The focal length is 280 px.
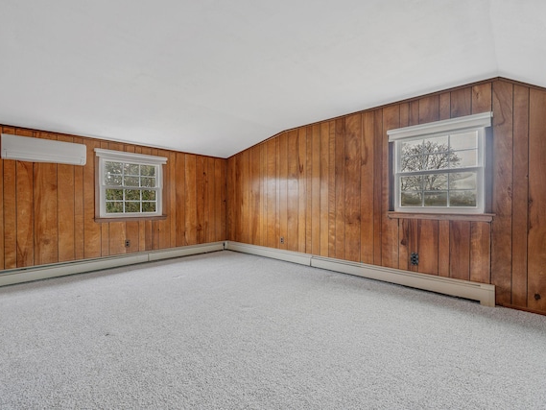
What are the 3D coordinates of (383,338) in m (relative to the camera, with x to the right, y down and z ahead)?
(0.81, 0.98, 2.05)

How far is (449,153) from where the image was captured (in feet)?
9.93

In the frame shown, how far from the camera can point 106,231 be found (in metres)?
4.27

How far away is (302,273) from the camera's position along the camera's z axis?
3961 millimetres

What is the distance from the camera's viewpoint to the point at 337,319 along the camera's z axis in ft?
7.85

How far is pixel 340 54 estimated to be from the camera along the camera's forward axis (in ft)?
7.87

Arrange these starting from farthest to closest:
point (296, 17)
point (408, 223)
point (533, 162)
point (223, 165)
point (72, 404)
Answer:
point (223, 165)
point (408, 223)
point (533, 162)
point (296, 17)
point (72, 404)

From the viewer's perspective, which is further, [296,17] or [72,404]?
[296,17]

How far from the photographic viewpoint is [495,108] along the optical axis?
268 cm

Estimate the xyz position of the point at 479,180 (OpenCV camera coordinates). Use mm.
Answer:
(2086, -252, 2797)

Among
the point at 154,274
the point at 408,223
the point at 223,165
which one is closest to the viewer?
the point at 408,223

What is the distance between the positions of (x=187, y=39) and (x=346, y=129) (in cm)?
239

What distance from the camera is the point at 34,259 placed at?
144 inches

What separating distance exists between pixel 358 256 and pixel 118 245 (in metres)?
3.57

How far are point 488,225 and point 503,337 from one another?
1.12 meters

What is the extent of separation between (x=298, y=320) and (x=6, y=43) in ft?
10.00

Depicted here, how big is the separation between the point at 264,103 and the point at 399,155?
1776mm

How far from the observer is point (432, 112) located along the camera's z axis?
309 cm

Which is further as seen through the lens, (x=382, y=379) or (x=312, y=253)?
(x=312, y=253)

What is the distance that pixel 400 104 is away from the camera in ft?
10.9

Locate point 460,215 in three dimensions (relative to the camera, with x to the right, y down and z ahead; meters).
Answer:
(1.93, 0.11, 2.86)

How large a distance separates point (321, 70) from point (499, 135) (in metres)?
1.82

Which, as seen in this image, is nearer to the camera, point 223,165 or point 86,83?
point 86,83
